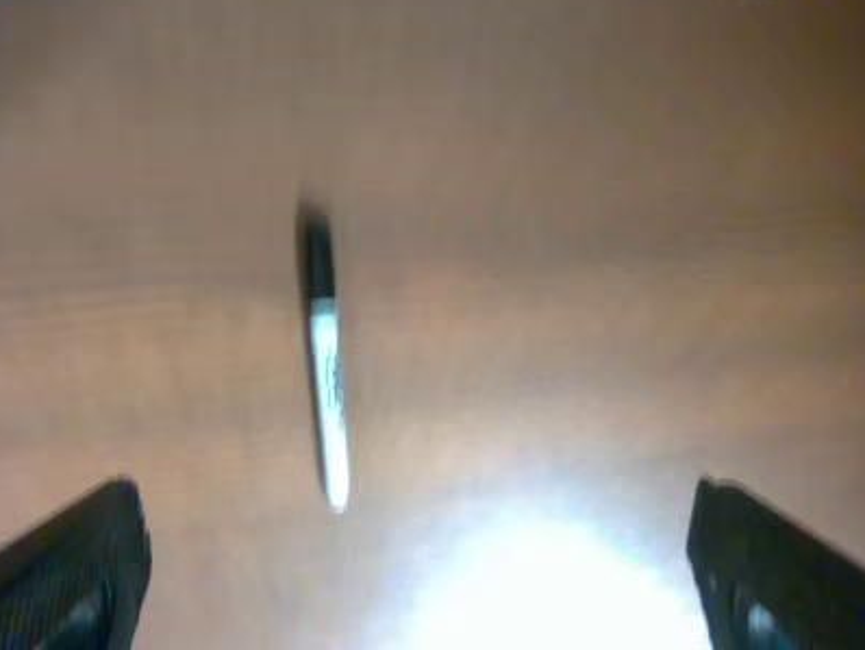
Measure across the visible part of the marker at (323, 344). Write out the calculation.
True size ~ 14.1 cm
Edge pixels: (313, 213), (338, 512)
Apparent size = sqrt((338 - 313)**2 + (512 - 213)**2) = 300 px
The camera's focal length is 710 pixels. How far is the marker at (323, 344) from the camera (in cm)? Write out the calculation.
Distance = focal length * true size / apparent size = 710 * 14.1 / 300 = 33.4 cm
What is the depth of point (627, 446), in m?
0.363
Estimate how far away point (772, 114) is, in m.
0.411
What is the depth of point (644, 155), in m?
0.388
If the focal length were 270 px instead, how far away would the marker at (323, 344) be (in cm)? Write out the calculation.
Distance = focal length * true size / apparent size = 270 * 14.1 / 300 = 12.7 cm
